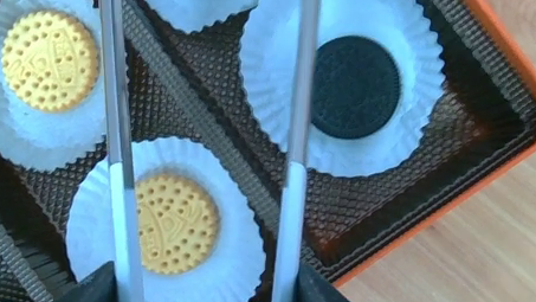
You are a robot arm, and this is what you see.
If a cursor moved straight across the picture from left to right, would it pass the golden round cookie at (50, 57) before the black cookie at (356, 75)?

Yes

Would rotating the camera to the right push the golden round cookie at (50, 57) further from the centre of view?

Yes

